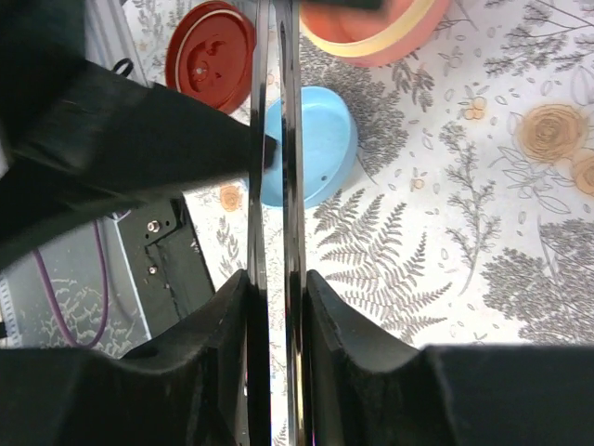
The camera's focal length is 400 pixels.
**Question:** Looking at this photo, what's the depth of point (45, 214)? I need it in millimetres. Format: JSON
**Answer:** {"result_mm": 117}

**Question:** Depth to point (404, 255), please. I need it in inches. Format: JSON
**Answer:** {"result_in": 13.1}

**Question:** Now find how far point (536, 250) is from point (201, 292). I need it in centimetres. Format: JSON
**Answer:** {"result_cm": 32.4}

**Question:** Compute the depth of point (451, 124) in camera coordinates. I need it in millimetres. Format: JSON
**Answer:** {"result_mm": 312}

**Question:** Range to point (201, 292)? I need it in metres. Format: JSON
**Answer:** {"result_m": 0.447}

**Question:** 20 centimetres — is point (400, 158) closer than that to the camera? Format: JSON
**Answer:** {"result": false}

